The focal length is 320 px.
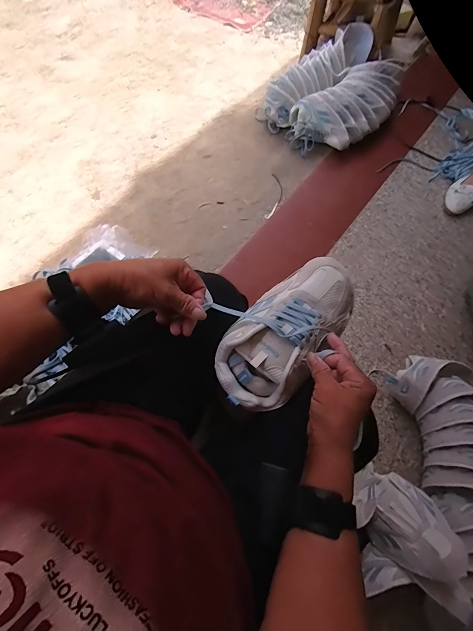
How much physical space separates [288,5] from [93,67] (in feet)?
3.103

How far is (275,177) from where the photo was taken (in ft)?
3.537

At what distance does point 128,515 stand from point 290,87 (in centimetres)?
128.3

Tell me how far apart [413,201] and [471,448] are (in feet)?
2.538

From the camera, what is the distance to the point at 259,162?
3.633ft

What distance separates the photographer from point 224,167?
3.649ft

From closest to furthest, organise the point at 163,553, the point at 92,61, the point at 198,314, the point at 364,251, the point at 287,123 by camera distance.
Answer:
1. the point at 163,553
2. the point at 198,314
3. the point at 364,251
4. the point at 287,123
5. the point at 92,61

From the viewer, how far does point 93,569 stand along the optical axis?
19.0 cm

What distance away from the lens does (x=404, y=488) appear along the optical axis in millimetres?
686

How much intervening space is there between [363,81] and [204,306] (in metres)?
1.122

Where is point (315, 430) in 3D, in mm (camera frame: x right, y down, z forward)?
(82, 119, 327)

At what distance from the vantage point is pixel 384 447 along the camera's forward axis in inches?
31.85

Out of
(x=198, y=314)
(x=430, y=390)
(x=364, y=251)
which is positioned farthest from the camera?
(x=364, y=251)

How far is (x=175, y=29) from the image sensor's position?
1.391 m

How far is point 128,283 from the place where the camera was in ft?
1.129

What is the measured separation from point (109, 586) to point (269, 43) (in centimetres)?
180.7

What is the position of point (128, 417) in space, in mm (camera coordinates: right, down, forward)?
(-128, 120, 372)

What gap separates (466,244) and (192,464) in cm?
112.6

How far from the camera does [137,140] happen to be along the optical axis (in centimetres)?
117.6

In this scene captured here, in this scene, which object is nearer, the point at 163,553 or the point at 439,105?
the point at 163,553

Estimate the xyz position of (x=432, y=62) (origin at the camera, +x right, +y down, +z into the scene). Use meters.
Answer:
(0.768, -0.988, 1.237)

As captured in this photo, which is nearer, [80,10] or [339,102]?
[339,102]

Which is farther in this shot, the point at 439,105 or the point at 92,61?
the point at 92,61
